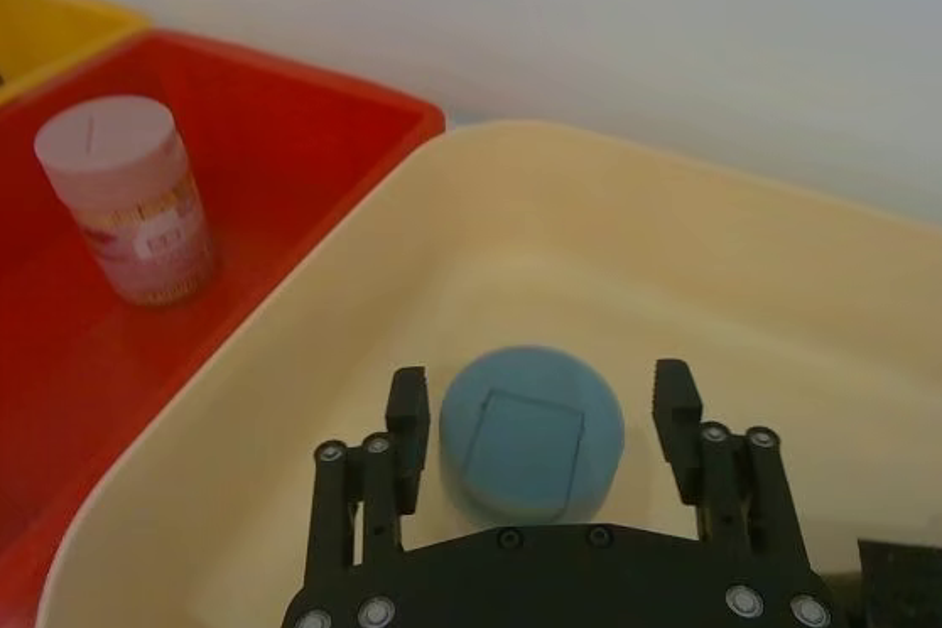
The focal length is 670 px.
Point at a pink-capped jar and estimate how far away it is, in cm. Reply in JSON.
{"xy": [110, 152], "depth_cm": 25.1}
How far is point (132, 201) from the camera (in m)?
0.26
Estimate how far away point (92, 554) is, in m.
0.16
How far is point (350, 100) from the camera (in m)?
0.32
